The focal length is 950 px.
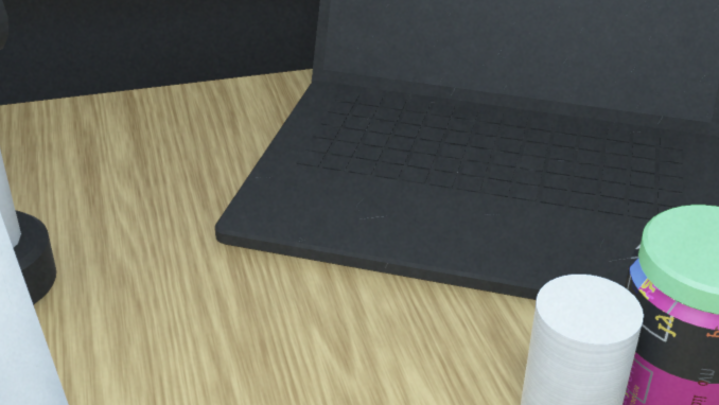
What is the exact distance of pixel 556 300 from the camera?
17.55 inches

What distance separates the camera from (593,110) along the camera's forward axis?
28.52 inches

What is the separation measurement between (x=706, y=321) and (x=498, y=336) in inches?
5.42

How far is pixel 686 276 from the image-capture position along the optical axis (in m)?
0.433

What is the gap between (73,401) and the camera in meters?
0.501

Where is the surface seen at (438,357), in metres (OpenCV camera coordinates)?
(0.044, 0.087, 0.530)

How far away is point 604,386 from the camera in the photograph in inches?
17.26

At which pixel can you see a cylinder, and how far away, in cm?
[578, 367], 43.2 cm

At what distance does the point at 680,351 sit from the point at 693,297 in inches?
1.22

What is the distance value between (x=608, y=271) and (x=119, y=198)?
328mm

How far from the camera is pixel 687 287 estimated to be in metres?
0.431

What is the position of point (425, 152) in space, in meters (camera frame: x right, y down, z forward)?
(0.048, -0.036, 0.682)

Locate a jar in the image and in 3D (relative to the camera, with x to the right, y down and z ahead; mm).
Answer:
[705,319], at (159, 54, 434)

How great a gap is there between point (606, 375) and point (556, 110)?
1.098 feet

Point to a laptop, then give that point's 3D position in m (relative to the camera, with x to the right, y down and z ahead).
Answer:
[502, 109], at (0.110, -0.072, 0.736)

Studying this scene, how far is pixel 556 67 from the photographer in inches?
28.56

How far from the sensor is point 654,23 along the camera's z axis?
70.4 cm
